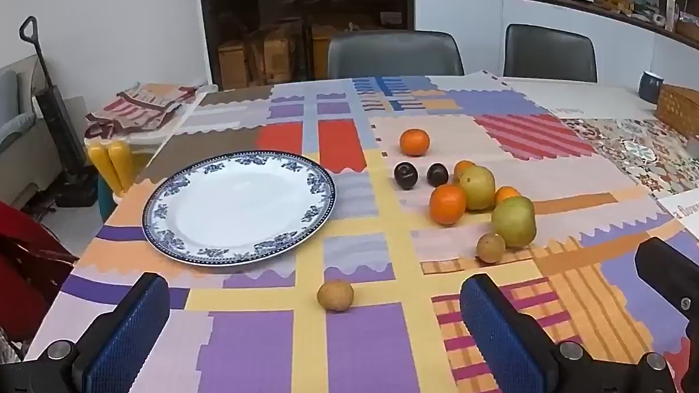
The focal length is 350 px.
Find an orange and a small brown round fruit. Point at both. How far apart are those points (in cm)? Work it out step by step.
Orange: pixel (448, 199), depth: about 32.5 cm
Small brown round fruit: pixel (336, 294), depth: about 25.4 cm
Gap across the image: about 13.1 cm
Depth gap = 32.5 - 25.4 = 7.1 cm
Total distance = sqrt(gap across the image^2 + depth gap^2) = sqrt(13.1^2 + 7.1^2) = 14.9 cm
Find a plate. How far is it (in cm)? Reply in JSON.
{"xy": [240, 207], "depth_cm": 38.5}
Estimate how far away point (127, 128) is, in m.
1.27
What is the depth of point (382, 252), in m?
0.32
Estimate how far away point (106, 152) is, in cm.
119.0
